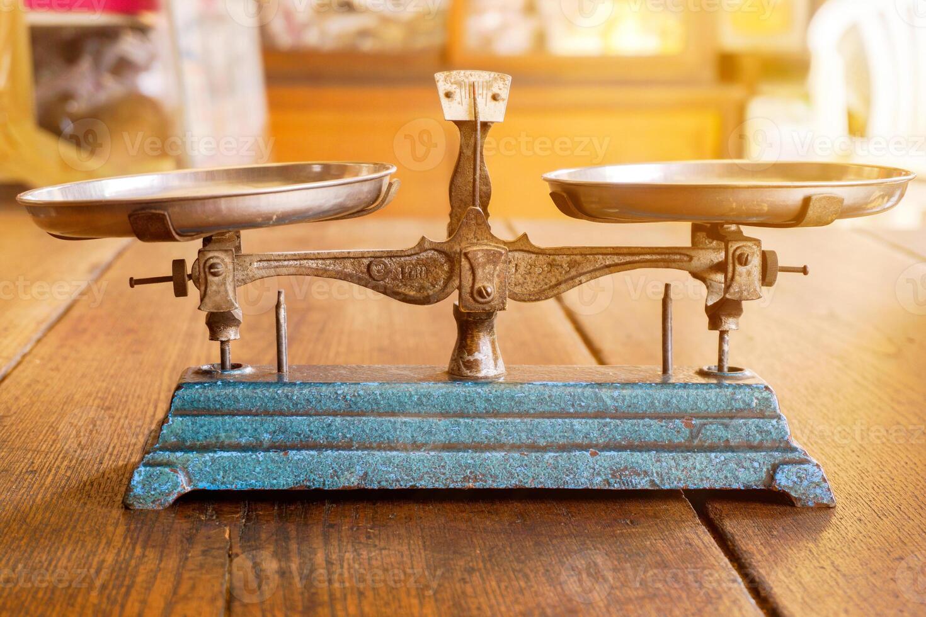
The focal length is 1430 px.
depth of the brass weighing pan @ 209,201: 0.64 m
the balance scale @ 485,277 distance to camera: 0.71 m
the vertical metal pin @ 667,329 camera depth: 0.73 m
